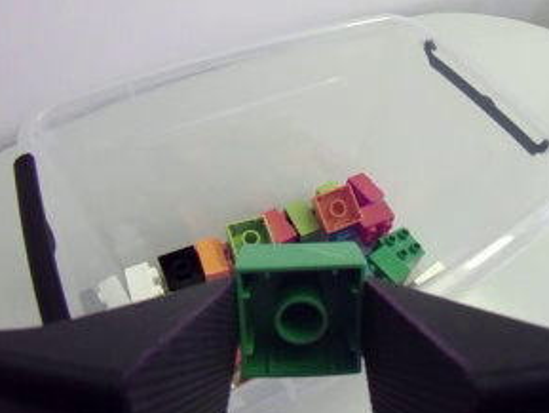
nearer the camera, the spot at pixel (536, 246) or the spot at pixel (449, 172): spot at pixel (449, 172)
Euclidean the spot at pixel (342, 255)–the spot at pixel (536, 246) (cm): 37.5
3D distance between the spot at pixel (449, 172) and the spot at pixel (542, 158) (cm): 8.4
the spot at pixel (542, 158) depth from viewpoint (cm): 23.1
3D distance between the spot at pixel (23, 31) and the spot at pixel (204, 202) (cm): 27.3
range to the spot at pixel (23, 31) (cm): 36.4
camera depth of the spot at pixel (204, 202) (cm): 32.5
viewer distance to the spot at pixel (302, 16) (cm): 56.8
